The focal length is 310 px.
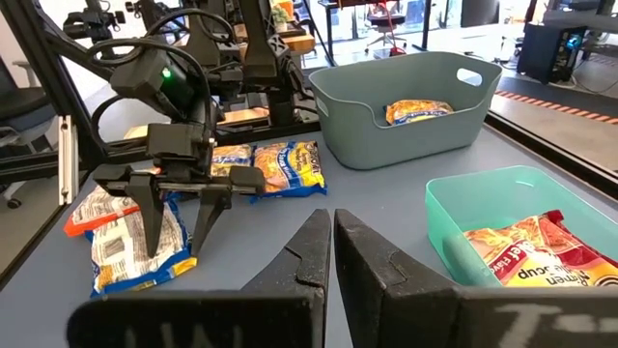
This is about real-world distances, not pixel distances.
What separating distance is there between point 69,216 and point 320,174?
0.375 m

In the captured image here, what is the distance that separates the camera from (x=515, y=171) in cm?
34.0

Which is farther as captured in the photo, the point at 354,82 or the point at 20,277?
the point at 354,82

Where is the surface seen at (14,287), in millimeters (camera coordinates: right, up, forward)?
(-324, -129, 348)

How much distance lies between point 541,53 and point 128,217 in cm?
358.2

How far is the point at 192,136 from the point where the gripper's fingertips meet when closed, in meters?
0.249

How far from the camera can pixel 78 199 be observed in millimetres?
499

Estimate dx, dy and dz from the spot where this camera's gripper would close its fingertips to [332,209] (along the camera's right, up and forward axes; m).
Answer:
(0.023, -0.030, 0.301)

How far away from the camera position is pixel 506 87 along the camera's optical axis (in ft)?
9.375

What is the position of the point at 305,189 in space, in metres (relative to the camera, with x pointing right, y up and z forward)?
(-0.001, -0.025, 0.432)

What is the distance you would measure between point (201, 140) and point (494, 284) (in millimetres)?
289

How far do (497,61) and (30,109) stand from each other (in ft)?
14.038

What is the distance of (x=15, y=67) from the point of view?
8.082 ft

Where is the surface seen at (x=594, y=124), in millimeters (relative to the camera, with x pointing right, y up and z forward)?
(1967, 325, 2131)

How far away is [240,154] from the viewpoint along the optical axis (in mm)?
503

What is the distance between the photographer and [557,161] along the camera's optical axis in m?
0.444

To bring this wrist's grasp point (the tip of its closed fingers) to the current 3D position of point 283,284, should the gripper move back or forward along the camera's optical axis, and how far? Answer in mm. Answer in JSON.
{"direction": "back", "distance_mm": 49}

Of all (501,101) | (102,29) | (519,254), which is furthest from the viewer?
(501,101)

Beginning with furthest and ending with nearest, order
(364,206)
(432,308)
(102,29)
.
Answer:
1. (102,29)
2. (364,206)
3. (432,308)

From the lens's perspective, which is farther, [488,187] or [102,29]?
[102,29]

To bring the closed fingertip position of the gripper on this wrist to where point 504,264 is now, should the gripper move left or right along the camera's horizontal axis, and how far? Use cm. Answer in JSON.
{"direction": "right", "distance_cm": 15.3}

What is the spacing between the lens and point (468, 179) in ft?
1.103

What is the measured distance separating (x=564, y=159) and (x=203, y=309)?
0.549 meters

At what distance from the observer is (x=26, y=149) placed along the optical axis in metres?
2.311

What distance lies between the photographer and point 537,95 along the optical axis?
2.652m

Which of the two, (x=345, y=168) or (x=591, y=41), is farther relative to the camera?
(x=591, y=41)

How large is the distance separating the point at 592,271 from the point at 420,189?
198 millimetres
